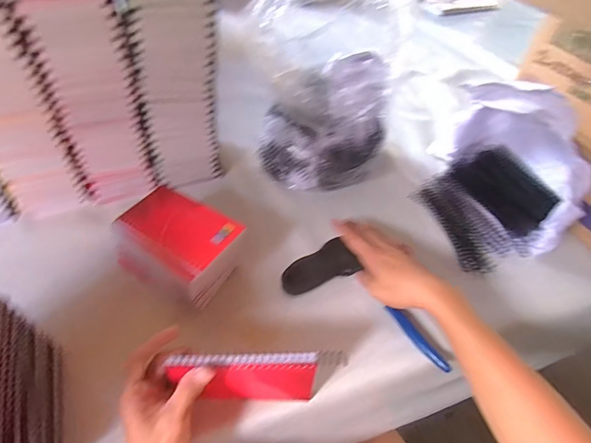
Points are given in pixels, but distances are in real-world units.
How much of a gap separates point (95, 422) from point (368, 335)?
29.2cm

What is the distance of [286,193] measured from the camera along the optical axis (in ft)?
1.90

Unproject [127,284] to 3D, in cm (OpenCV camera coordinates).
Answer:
(-21.5, 8.0, 47.1)

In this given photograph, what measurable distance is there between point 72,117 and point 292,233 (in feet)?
1.02

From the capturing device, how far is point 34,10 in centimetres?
34.4

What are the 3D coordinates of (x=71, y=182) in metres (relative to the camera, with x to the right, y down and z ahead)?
(-0.306, -0.053, 0.499)

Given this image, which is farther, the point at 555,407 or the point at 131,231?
the point at 131,231

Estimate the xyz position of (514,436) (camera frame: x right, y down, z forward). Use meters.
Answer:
(0.186, 0.183, 0.333)

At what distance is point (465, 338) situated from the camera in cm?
36.3

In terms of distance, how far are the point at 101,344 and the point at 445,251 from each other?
437 millimetres

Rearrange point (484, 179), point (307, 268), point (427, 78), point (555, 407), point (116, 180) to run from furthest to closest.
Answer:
point (427, 78) → point (484, 179) → point (116, 180) → point (307, 268) → point (555, 407)

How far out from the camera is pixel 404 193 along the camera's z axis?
581 mm

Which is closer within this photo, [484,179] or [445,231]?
[445,231]

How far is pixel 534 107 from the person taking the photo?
48.5 cm

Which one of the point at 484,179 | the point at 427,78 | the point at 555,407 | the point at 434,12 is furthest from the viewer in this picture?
the point at 434,12

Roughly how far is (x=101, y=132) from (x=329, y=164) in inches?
11.94

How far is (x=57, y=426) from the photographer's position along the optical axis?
13.06 inches

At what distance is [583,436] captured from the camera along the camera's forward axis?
0.31 m

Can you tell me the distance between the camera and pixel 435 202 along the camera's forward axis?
0.57 metres

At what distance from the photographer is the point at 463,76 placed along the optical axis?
33.65 inches

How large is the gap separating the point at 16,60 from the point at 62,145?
114mm

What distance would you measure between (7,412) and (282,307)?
267 mm

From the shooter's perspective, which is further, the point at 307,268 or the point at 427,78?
the point at 427,78
